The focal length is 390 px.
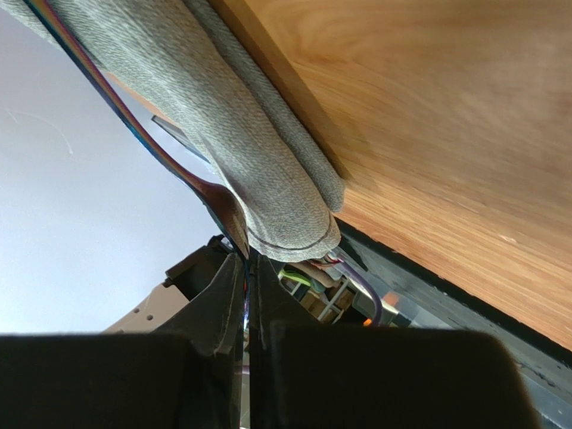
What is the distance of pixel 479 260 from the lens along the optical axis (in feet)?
0.489

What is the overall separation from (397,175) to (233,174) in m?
0.054

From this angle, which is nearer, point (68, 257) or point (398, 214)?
point (398, 214)

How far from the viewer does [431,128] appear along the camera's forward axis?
85mm

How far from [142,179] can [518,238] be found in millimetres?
608

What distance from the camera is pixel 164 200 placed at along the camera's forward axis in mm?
674

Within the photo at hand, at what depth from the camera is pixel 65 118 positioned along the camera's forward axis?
0.511 meters

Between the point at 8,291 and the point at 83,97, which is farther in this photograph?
the point at 8,291

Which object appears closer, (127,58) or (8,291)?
(127,58)

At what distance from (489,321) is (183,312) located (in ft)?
0.705

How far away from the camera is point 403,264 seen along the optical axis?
0.914 ft

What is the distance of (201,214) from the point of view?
2.425 ft

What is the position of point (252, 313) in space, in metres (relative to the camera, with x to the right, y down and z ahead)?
(-0.008, 0.022, 0.086)

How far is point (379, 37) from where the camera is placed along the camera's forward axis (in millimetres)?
68

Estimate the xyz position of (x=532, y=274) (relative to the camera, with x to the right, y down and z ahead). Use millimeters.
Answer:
(75, 18, 126)

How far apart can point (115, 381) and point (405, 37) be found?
0.208 feet

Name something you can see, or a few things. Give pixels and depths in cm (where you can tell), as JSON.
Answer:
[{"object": "cloth", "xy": [245, 151], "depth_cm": 12.5}, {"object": "silvery fork", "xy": [139, 134]}]

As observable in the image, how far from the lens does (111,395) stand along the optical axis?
30mm
